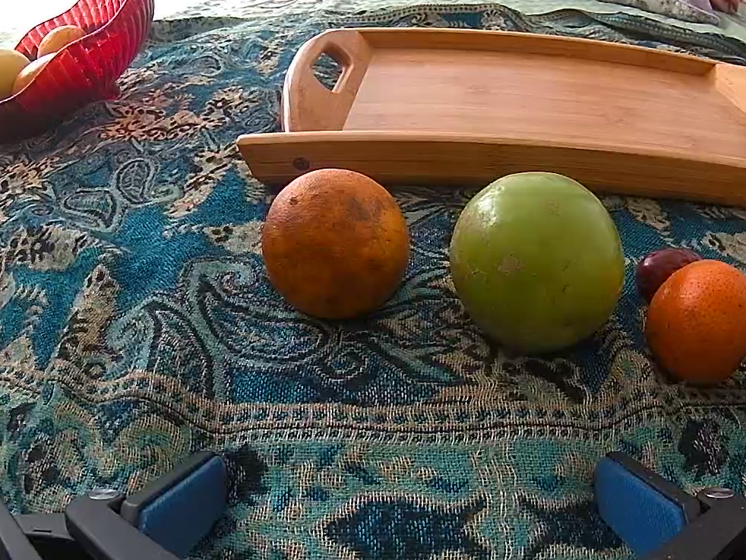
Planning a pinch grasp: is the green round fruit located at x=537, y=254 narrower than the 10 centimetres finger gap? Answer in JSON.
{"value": true}

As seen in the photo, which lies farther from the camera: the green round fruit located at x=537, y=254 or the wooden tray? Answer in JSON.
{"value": "wooden tray"}

